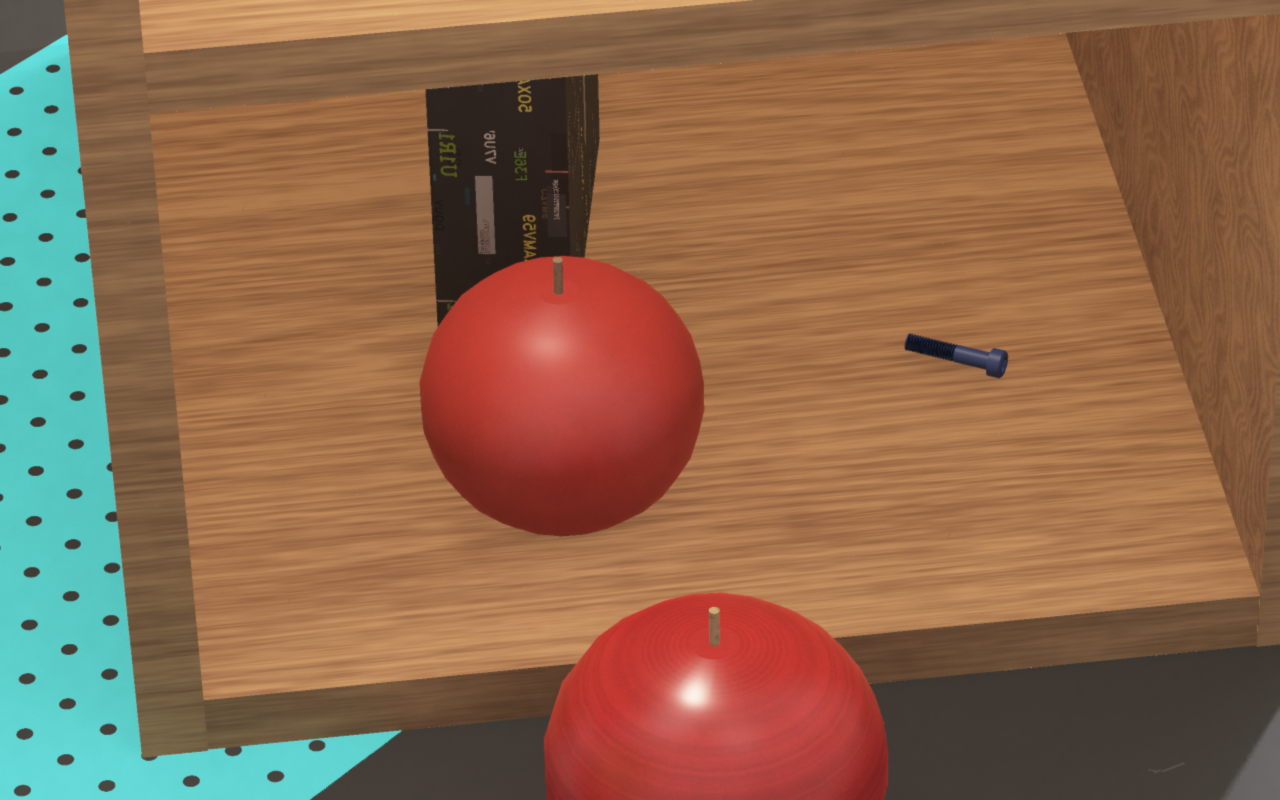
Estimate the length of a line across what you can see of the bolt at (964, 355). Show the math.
Physical size ≈ 2.9 cm
Edge pixels: (905, 342), (1006, 365)
Size in the image = √((1006 − 905)² + (365 − 342)²) = 104 px
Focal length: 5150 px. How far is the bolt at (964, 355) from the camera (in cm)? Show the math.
Depth = focal length × physical size / size in the image = 5150 × 2.9 / 104 = 143.6 cm
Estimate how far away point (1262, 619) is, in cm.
132.2
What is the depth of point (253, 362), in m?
1.400
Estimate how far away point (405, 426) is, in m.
1.377
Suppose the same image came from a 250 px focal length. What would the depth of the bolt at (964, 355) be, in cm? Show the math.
Depth = focal length × physical size / size in the image = 250 × 2.9 / 104 = 7.0 cm
